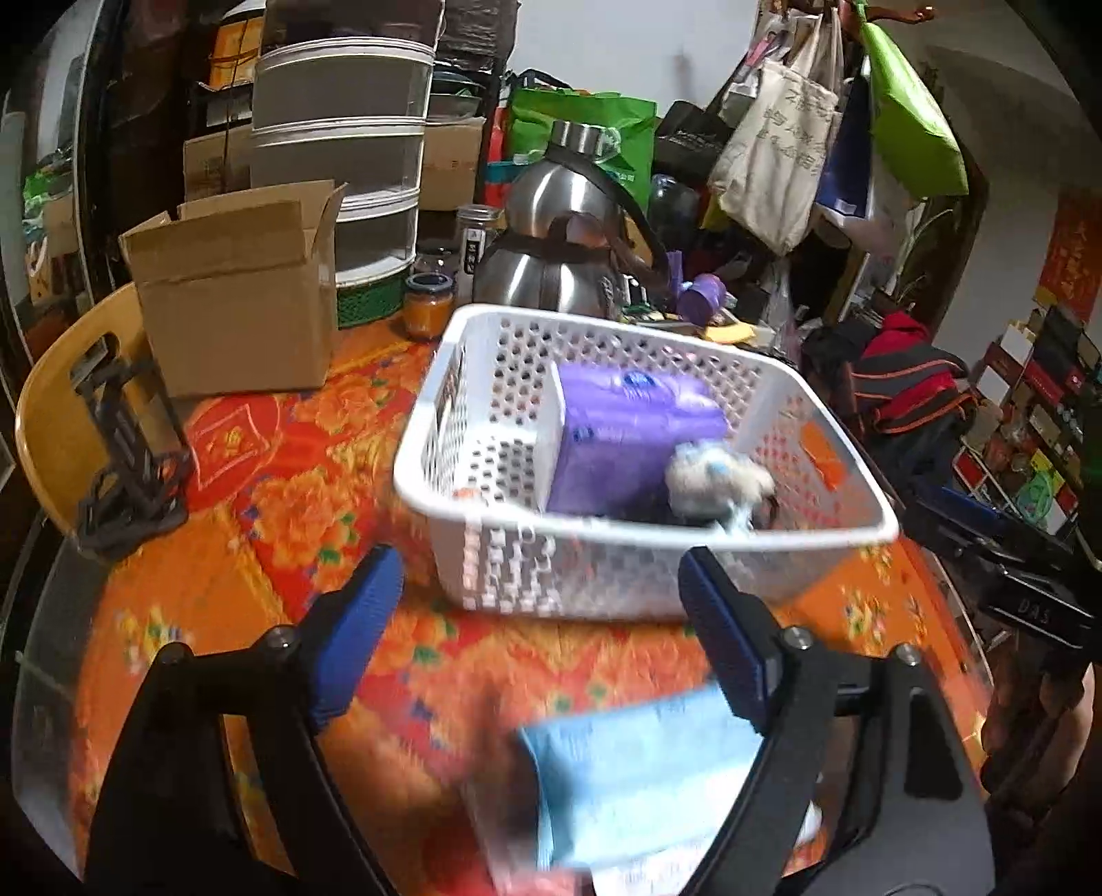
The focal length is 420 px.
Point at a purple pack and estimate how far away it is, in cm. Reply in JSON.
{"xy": [625, 421], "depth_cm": 26.5}
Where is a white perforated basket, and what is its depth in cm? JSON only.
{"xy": [465, 464], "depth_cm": 34.4}
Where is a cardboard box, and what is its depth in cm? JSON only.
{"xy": [235, 281], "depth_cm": 29.2}
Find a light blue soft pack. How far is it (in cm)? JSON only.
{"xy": [633, 782], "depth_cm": 15.0}
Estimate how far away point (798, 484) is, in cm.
30.7
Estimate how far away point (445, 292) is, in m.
0.470
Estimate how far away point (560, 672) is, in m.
0.235
